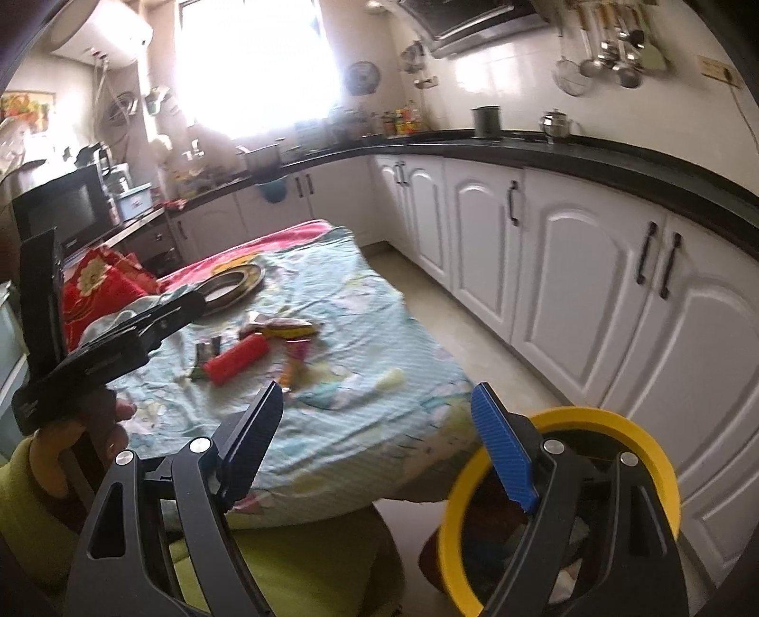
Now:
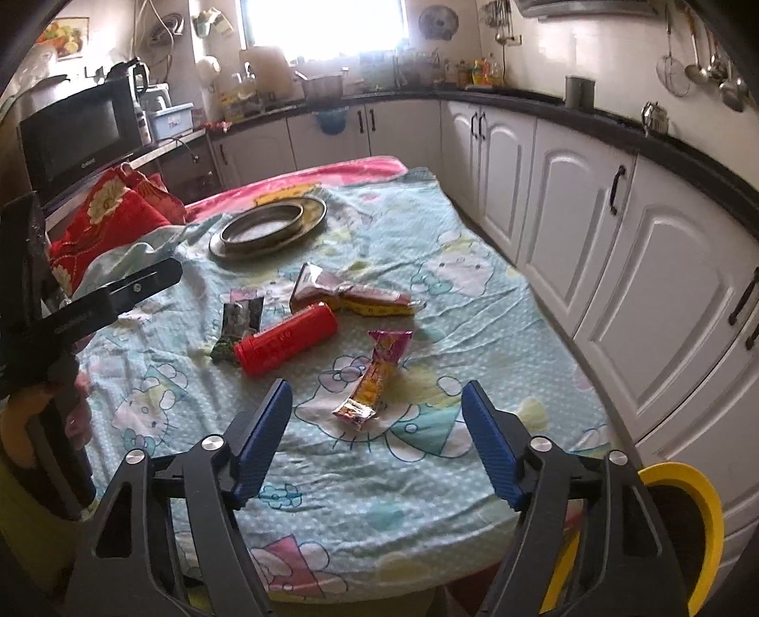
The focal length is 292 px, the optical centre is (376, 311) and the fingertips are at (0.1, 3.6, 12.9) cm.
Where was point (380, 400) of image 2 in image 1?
[293, 383]
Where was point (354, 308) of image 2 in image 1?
[279, 334]
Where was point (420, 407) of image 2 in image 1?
[317, 384]
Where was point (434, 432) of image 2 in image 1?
[324, 395]
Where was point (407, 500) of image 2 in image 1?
[308, 437]
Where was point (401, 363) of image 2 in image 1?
[307, 361]
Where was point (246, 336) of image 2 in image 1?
[211, 360]
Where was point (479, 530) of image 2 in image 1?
[354, 450]
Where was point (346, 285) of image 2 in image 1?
[272, 320]
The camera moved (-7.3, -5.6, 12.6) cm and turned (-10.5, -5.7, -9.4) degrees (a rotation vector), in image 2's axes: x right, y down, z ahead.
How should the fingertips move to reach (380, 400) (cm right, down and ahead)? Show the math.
Match in image 1: (293, 383)
Lens distortion: small
Without the rotation = (293, 383) rotated by (10.5, 5.7, 9.4) degrees = (319, 316)
Shift in y = 316 - 400 = -84 px
Pixels from centre = 316 - 311 = 5 px
Depth = (focal length * move down - pixels from centre * move ahead) / shift = (292 * (-5.6) - 5 * 12.6) / (-84) = (-1635.2 - 63) / (-84) = -1698.2 / (-84) = 20.2 cm
Right of the camera ≈ 0.3 cm
Down from the camera ≈ 6.4 cm
Offset = (right, down, depth) - fingertips = (0.3, 6.4, 20.2) - (0.1, 3.6, 12.9) = (0.2, 2.8, 7.3) cm
Between the fingers? no
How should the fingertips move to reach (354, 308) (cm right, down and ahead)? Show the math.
Match in image 1: (279, 334)
Lens distortion: too large to triangulate
Estimated depth ≈ 27.1 cm
Right of the camera = (x - centre x) * depth / focal length = (354 - 376) * 27.1 / 292 = -2.0 cm
Down from the camera = (y - centre y) * depth / focal length = (308 - 311) * 27.1 / 292 = -0.3 cm
Offset = (right, down, depth) - fingertips = (-2.0, -0.3, 27.1) - (0.1, 3.6, 12.9) = (-2.1, -3.9, 14.2) cm
Between the fingers? no
